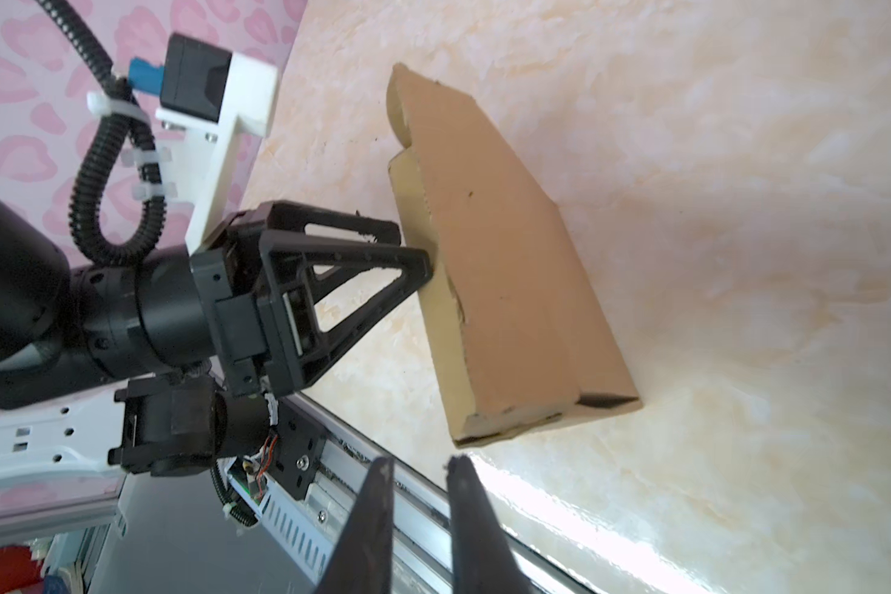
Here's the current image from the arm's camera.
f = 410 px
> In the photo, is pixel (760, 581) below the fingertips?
Yes.
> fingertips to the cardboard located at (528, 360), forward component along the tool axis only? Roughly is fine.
Roughly 7 centimetres.
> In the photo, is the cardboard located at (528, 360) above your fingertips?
Yes.
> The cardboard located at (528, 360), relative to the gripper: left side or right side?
Right, I think.
